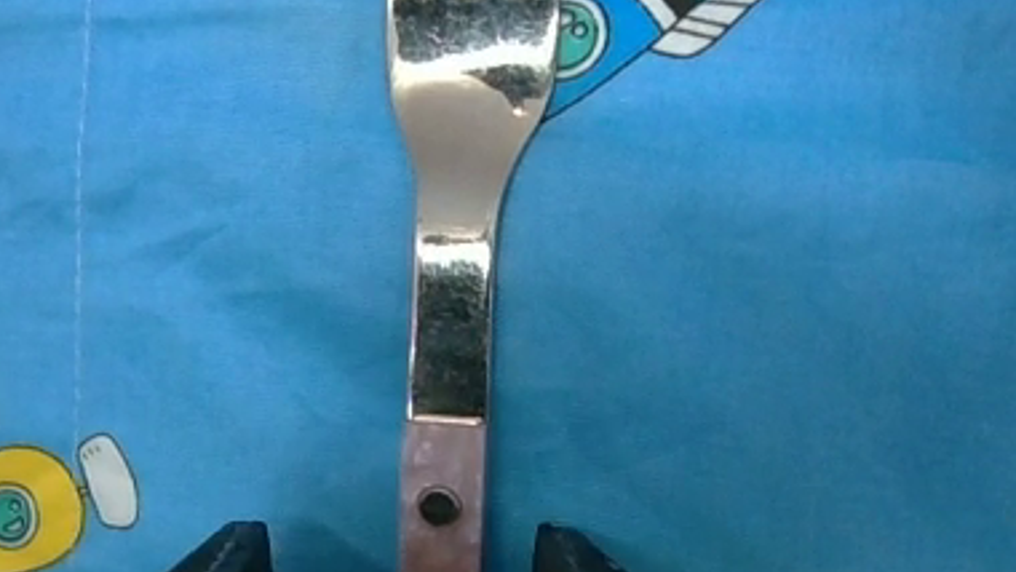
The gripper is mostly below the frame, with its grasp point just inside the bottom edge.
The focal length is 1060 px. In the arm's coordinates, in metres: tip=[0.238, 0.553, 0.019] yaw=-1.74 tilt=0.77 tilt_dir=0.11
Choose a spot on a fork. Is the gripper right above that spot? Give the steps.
Fork: at (474, 17)
Going straight down, the gripper lands at: (401, 543)
Error right in the picture ≈ 0.010 m
Error up in the picture ≈ 0.072 m
Picture right, in the arm's axes = (cos(yaw), sin(yaw)) = (cos(-1.74), sin(-1.74)) = (-0.168, -0.986)
Picture up, in the arm's axes = (-sin(yaw), cos(yaw)) = (0.986, -0.168)
Move = error right · picture right + error up · picture up = 0.010 · (-0.168, -0.986) + 0.072 · (0.986, -0.168) = (0.069, -0.022) m
New position = tip + move = (0.238, 0.553) + (0.069, -0.022) = (0.307, 0.531) m
Length of the move = √(0.069² + (-0.022)²) = 0.072 m
Lined up (within 0.02 m)? 0.072 ≥ 0.02, so no
